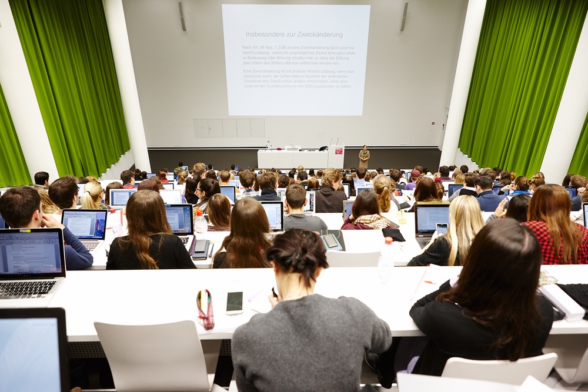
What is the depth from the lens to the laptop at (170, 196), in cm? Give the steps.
Edge pixels: (159, 193), (182, 193)
Physical size parallel to the image plane: about 29.0 cm
Apparent size = 182 - 159 = 23 px
Focal length: about 330 px
Distance from the camera = focal length * physical size / apparent size = 330 * 29.0 / 23 = 416.1 cm
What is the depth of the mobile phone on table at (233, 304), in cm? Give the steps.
Edge pixels: (234, 291), (234, 314)
Physical size parallel to the image plane: about 12.4 cm
Apparent size = 314 - 291 = 23 px
Distance from the camera = focal length * physical size / apparent size = 330 * 12.4 / 23 = 177.9 cm
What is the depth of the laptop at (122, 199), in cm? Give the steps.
Edge pixels: (110, 190), (137, 190)
Physical size parallel to the image plane: about 36.2 cm
Apparent size = 137 - 110 = 27 px
Distance from the camera = focal length * physical size / apparent size = 330 * 36.2 / 27 = 442.4 cm
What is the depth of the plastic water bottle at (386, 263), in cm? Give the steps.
Edge pixels: (385, 237), (385, 284)
Physical size parallel to the image plane: about 28.3 cm
Apparent size = 284 - 237 = 47 px
Distance from the camera = focal length * physical size / apparent size = 330 * 28.3 / 47 = 198.7 cm
